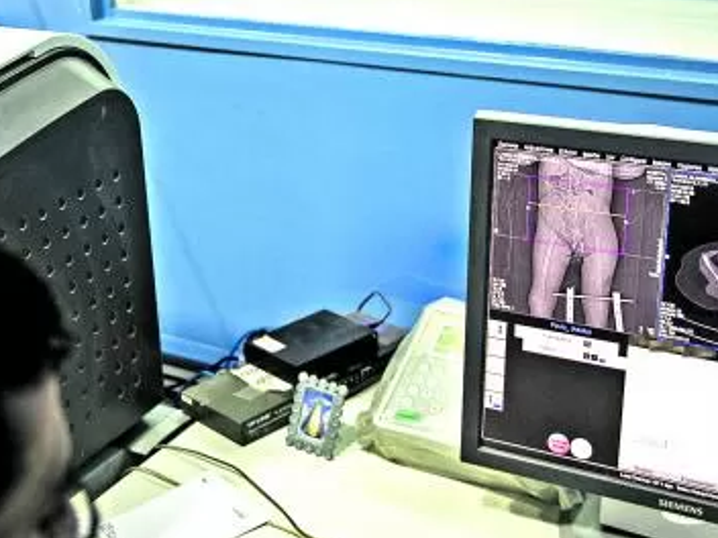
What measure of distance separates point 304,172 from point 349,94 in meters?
0.13

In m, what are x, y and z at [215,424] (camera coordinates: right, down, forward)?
(-0.17, 0.18, 1.57)

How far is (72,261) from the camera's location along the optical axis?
4.53 ft

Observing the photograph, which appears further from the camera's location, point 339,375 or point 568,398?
point 339,375

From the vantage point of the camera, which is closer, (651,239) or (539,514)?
(651,239)

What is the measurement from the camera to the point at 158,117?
1782mm

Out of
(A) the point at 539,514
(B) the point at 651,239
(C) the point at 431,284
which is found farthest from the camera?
(C) the point at 431,284

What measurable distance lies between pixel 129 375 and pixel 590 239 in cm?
57

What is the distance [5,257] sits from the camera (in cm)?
65

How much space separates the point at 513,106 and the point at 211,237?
483 mm

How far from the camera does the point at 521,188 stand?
1241mm

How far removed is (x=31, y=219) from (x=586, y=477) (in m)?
0.60

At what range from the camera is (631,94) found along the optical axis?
58.7 inches

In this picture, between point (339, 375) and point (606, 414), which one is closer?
point (606, 414)

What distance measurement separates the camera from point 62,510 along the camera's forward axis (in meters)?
0.69

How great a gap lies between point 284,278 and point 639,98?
542mm

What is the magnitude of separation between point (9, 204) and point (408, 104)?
21.1 inches

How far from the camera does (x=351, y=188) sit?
5.54ft

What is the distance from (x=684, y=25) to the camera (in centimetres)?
152

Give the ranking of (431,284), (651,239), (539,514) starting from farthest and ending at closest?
(431,284)
(539,514)
(651,239)

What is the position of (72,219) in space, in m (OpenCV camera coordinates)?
(-0.30, -0.05, 1.38)

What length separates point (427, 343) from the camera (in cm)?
157

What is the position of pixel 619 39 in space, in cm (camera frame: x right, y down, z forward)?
(29, -26, 151)
